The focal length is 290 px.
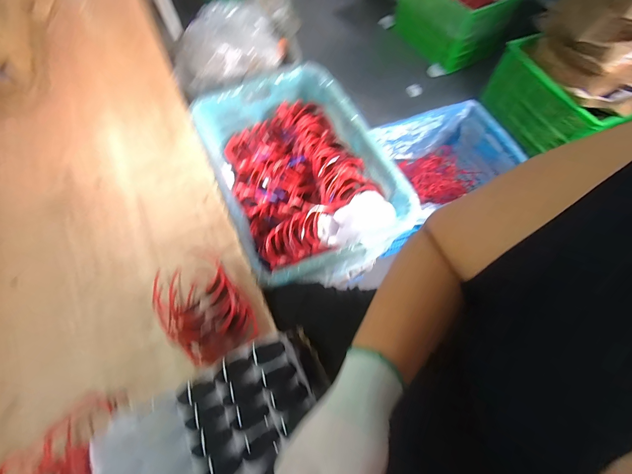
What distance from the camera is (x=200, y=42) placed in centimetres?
153.9

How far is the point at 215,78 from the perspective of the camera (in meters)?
1.520

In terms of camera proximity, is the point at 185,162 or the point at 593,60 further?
the point at 593,60

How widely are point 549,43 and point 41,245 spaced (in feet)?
6.853

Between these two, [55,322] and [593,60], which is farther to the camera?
[593,60]

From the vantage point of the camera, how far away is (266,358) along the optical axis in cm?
44.5

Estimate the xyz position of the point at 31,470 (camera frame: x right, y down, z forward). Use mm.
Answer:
(-452, 371, 454)

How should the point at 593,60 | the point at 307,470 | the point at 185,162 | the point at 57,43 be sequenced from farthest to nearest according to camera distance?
the point at 593,60
the point at 57,43
the point at 185,162
the point at 307,470

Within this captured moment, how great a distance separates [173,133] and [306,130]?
402 millimetres

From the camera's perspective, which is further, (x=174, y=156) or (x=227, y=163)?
(x=227, y=163)

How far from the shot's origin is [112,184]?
731 mm

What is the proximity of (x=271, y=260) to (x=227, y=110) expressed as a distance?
1.922ft

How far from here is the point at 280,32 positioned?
1608 millimetres

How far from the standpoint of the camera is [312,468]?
0.197 metres

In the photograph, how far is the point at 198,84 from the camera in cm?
155.1

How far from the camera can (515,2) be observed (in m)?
1.888

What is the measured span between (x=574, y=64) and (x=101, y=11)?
81.69 inches

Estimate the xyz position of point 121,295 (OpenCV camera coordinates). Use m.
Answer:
(-0.422, 0.126, 0.619)

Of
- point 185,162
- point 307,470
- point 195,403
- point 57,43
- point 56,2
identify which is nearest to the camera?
point 307,470

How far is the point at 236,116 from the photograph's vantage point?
1.010 metres

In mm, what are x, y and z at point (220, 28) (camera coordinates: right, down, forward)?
(-514, -1122, 1539)

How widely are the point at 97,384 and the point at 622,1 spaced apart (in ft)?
6.938

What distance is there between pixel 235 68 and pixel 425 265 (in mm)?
1550
